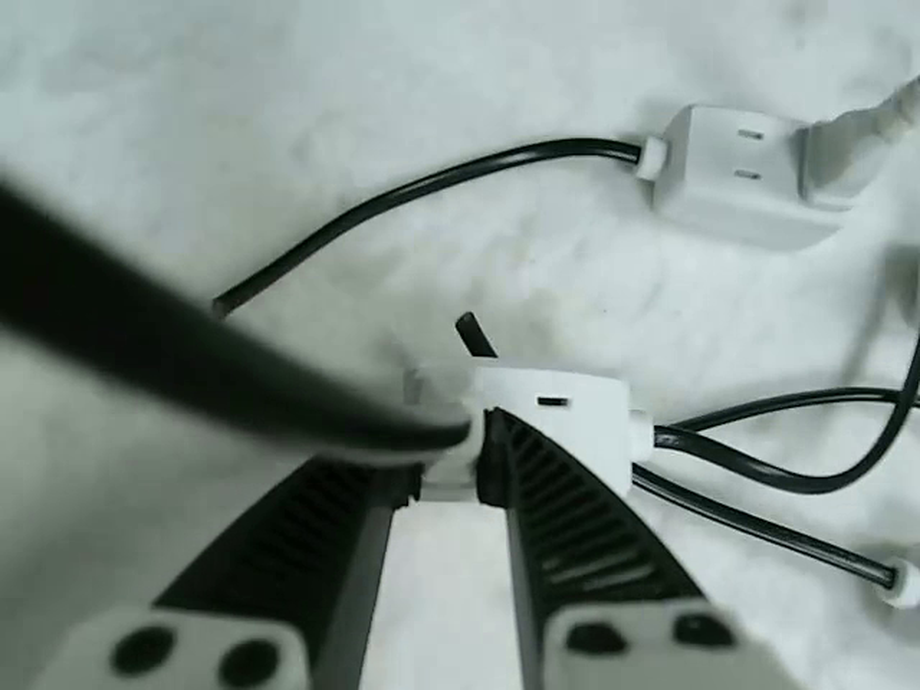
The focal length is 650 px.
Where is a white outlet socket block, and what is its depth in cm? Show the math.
Location: (723, 168)
Edge pixels: (732, 240), (758, 114)
Apparent size = sqrt((758 - 732)^2 + (240 - 114)^2) = 129 px
Actual size ≈ 3.5 cm
Depth = focal length * actual size / apparent size = 650 * 3.5 / 129 = 17.6 cm
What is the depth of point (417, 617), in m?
0.161
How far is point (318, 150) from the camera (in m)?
0.185
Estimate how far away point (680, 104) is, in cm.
20.1
